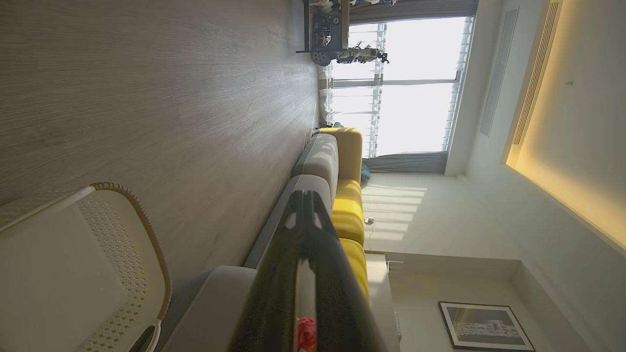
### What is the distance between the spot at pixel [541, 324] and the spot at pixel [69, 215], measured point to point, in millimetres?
Close to 3269 millimetres.

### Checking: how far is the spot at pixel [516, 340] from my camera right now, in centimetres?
It's about 190 centimetres away.

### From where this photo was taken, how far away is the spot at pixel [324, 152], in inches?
92 inches, roughly.

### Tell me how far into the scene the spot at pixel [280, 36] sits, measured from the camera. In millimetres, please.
Maybe 1717 millimetres.

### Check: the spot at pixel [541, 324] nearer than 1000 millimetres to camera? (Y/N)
N.

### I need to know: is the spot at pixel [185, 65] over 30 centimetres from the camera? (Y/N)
Y.

